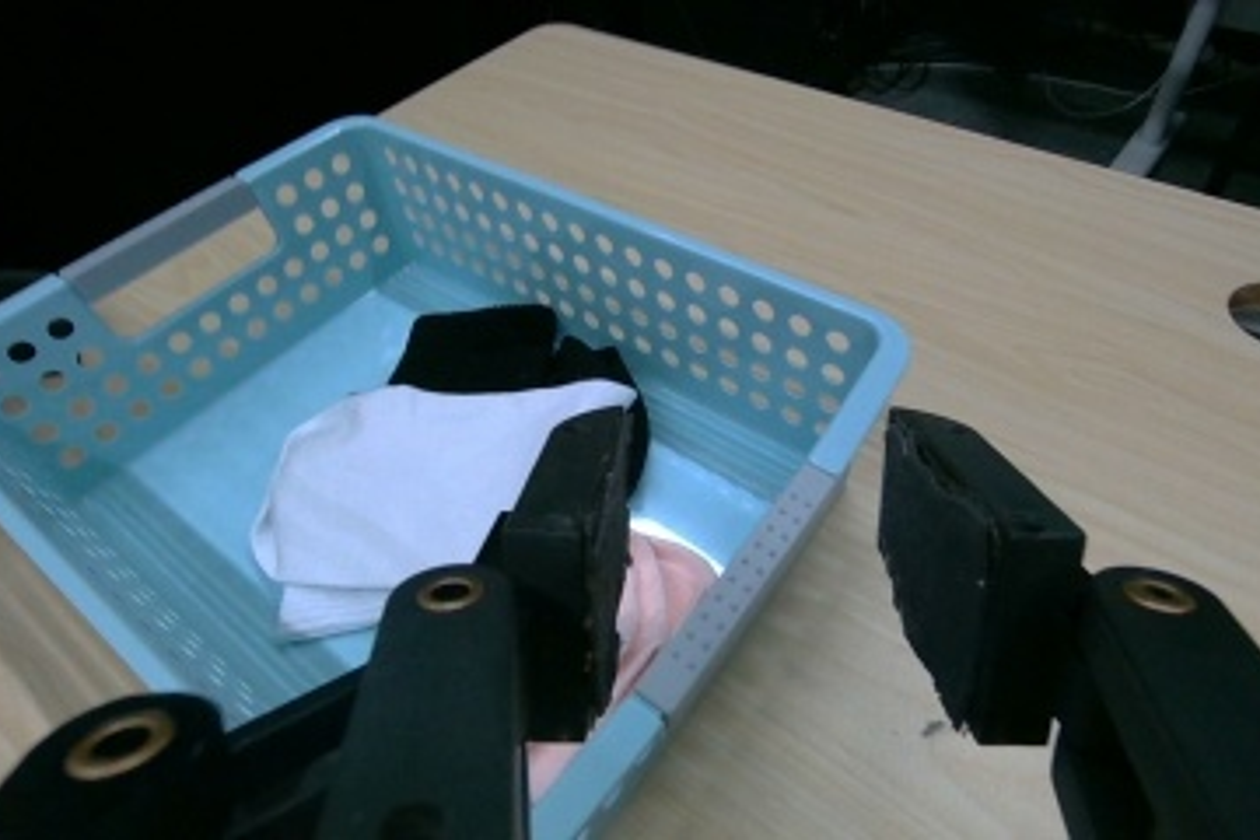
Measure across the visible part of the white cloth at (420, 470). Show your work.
Real span ≈ 13.0 cm
Endpoints: (263, 570), (557, 385)
Span in the image = √((557 − 263)² + (570 − 385)²) = 347 px
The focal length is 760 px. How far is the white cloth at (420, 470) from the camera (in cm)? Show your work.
Distance from the camera = focal length × real span ÷ span in the image = 760 × 13.0 ÷ 347 = 28.5 cm
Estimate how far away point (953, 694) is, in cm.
7.9
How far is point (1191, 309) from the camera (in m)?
0.356
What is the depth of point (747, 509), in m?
0.299
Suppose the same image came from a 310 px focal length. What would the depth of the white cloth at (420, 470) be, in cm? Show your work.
Distance from the camera = focal length × real span ÷ span in the image = 310 × 13.0 ÷ 347 = 11.6 cm
